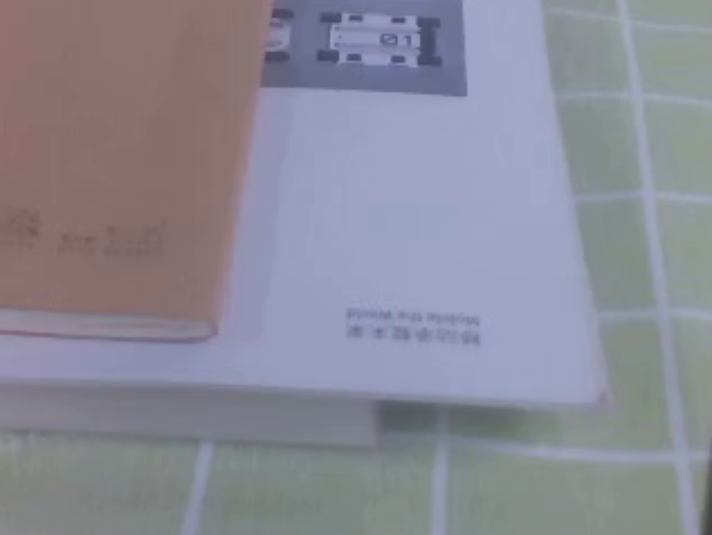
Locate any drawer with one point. not in this picture
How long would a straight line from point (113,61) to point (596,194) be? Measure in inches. approximately 4.8 inches
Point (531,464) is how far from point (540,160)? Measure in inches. approximately 3.1 inches
